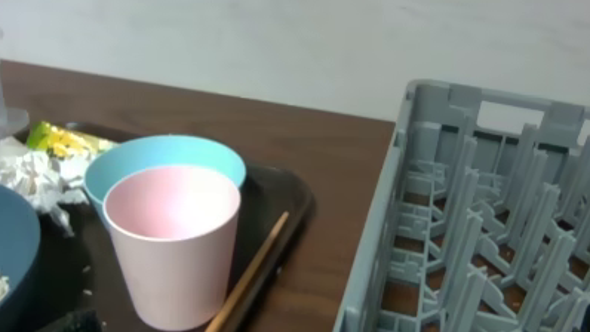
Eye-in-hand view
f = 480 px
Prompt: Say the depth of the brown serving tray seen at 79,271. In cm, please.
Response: 33.0

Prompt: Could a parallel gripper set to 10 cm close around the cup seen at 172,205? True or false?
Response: True.

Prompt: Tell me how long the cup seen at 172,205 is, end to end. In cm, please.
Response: 9.9

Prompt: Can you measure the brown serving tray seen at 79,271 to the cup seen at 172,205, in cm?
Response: 9.0

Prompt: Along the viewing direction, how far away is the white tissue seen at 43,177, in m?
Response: 0.371

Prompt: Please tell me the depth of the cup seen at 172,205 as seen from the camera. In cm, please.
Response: 30.5

